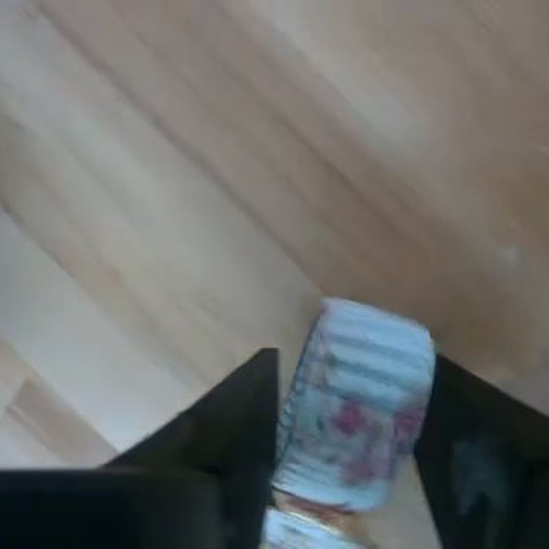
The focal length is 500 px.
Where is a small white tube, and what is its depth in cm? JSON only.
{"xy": [360, 403], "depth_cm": 8.8}
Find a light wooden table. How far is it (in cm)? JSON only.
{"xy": [267, 170], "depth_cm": 10.2}
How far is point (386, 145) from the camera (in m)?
0.092
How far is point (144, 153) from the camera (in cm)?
11.2
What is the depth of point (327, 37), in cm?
8.8
